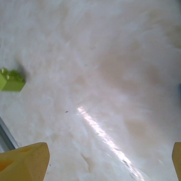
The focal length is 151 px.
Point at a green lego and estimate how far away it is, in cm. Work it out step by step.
Location: (8, 79)
Edge pixels: (7, 91), (8, 70)
Apparent size = √((8 − 7)² + (91 − 70)²) = 21 px
Real size ≈ 3.3 cm
Distance = focal length × real size / apparent size = 151 × 3.3 / 21 = 23.7 cm
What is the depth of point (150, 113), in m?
0.174
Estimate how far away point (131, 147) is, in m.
0.181
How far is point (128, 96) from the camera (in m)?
0.184
